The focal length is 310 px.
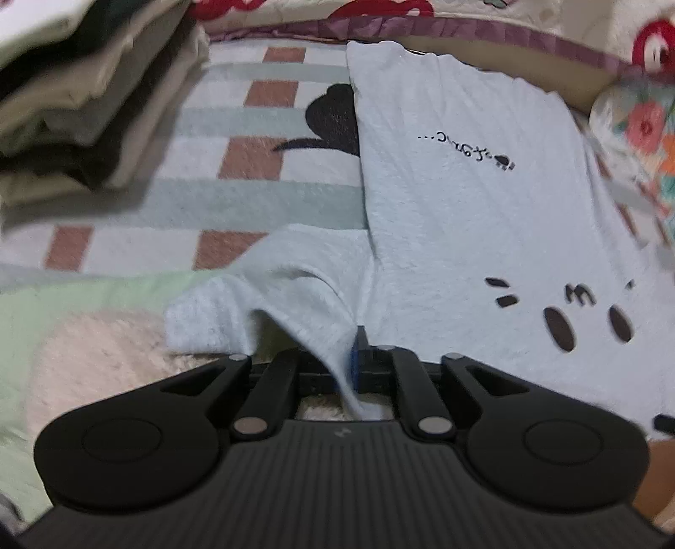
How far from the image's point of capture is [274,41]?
479mm

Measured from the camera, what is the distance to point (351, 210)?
319mm

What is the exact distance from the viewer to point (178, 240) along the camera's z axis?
11.09 inches

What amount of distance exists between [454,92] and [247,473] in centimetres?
56.5

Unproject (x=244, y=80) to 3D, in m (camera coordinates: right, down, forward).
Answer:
(-0.147, -0.277, 0.408)

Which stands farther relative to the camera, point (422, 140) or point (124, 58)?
point (422, 140)

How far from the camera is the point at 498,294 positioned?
280 millimetres

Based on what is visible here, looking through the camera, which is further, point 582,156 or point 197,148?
point 582,156

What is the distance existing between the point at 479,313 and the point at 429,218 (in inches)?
4.36

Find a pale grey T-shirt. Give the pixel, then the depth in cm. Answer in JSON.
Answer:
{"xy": [464, 220], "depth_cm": 32.4}

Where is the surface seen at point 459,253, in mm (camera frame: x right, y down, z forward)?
(118, -10, 301)

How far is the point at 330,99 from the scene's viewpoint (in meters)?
0.403

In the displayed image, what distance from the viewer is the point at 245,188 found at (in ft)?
1.040

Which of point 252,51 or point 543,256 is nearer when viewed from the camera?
point 543,256

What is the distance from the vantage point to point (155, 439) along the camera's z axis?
0.050 m

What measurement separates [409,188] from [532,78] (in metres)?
0.528

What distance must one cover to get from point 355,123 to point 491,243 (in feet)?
0.743

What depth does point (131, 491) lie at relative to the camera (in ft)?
0.115
